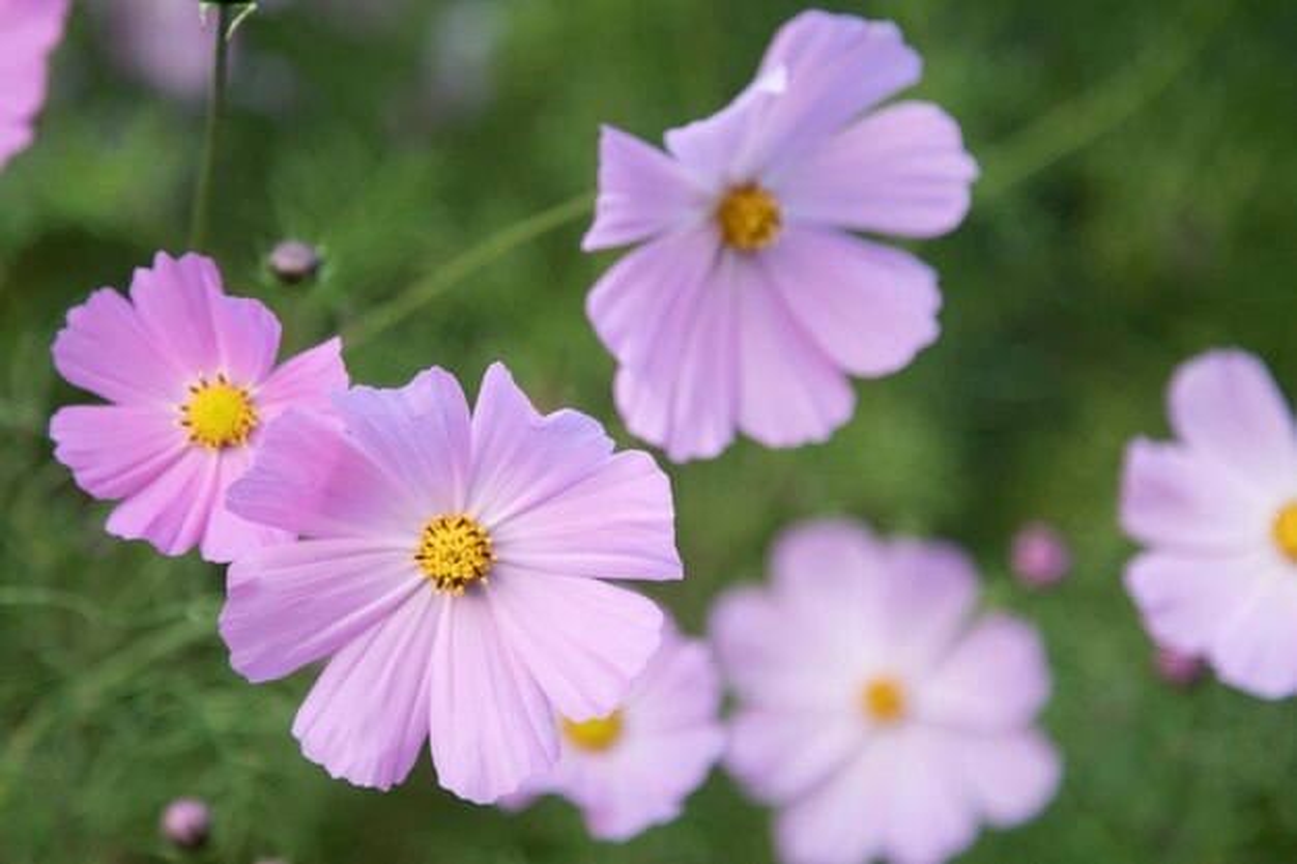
Is the cosmos flower petal at (485, 705) more than 4 centimeters wide, edge to edge? Answer: No
Tell me how wide the yellow disc floret at (454, 552) is. Answer: Roughly 1.2 centimeters
Tell me the width of the pink cosmos flower at (450, 577) in the real world. Answer: Roughly 7.3 centimeters
